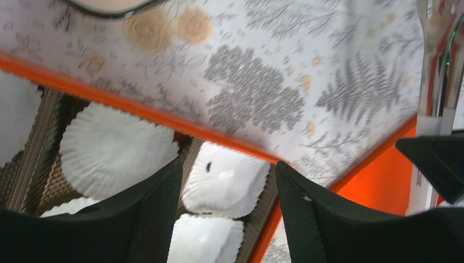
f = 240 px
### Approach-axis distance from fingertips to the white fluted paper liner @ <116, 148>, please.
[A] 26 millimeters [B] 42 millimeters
[B]

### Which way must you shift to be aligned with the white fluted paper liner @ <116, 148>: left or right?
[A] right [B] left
[B]

